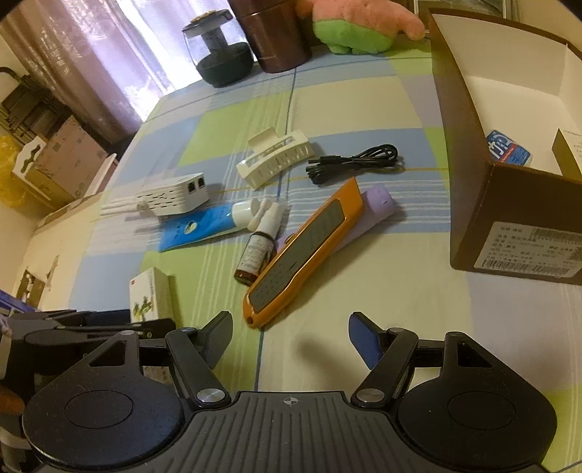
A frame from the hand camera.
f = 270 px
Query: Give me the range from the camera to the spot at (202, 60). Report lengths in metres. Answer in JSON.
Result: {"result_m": 0.448}
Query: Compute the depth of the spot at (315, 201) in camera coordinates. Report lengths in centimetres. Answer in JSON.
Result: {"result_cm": 26.9}
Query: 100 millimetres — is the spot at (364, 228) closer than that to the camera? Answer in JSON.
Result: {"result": false}
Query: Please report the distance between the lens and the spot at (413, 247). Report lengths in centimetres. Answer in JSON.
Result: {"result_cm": 21.4}
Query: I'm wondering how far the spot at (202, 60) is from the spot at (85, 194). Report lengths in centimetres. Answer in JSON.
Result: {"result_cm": 130.7}
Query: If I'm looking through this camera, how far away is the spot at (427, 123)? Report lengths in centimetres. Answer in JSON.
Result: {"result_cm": 27.4}
